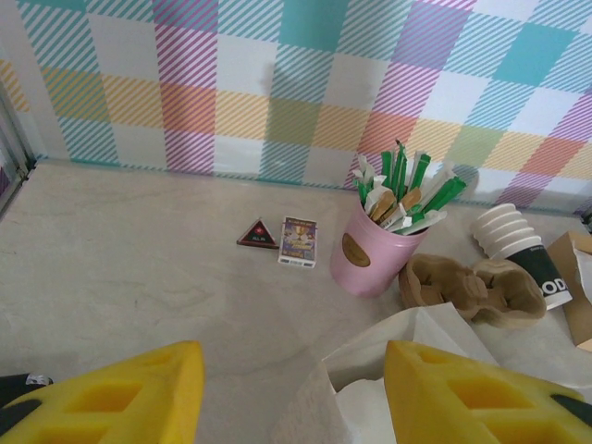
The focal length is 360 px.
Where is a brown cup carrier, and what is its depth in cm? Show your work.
Position in the image: (496, 293)
Edges: (400, 285), (542, 296)
Size in pixels = √((542 - 400)² + (296 - 285)²) = 142 px
True size ≈ 21.9 cm
Distance from the camera = focal length · true size / size in pixels = 360 · 21.9 / 142 = 55.5 cm
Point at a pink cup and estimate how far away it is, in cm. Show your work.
Position in the image: (368, 256)
Edges: (342, 237), (400, 269)
Size in pixels = √((400 - 342)² + (269 - 237)²) = 66 px
True size ≈ 9.4 cm
Distance from the camera = focal length · true size / size in pixels = 360 · 9.4 / 66 = 51.3 cm
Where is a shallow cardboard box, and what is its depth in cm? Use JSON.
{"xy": [578, 309], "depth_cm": 59.1}
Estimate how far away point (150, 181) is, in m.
0.65
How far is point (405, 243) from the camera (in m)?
0.47
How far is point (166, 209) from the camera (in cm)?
61.4
